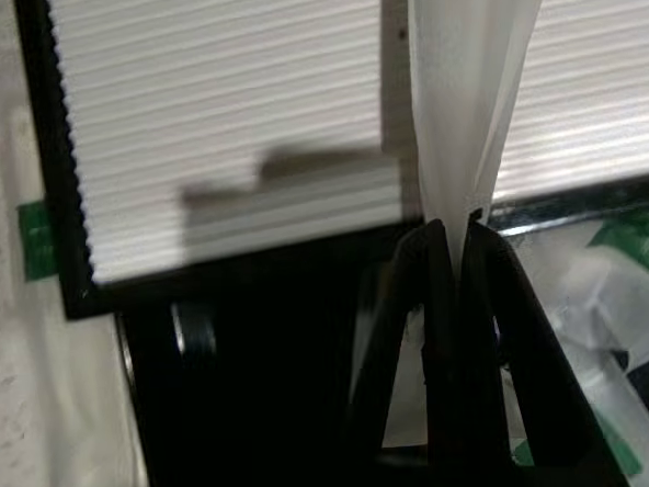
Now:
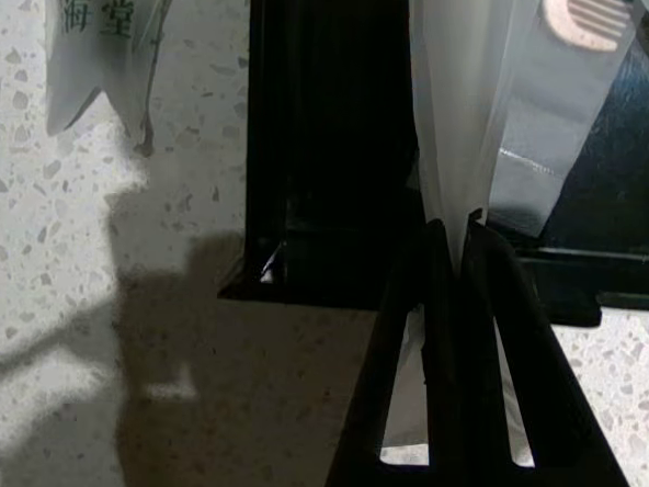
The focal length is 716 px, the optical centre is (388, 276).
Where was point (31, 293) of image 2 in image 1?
out of view
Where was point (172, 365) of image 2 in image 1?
out of view
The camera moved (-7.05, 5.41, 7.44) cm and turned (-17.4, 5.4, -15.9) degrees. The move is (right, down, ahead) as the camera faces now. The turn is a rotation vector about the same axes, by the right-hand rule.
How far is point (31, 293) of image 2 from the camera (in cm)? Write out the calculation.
Match in image 1: out of view, so can't triangulate
Depth by eye ≈ 21.1 cm
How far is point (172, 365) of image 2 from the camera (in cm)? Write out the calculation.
Match in image 1: out of view, so can't triangulate
Depth by eye ≈ 21.6 cm
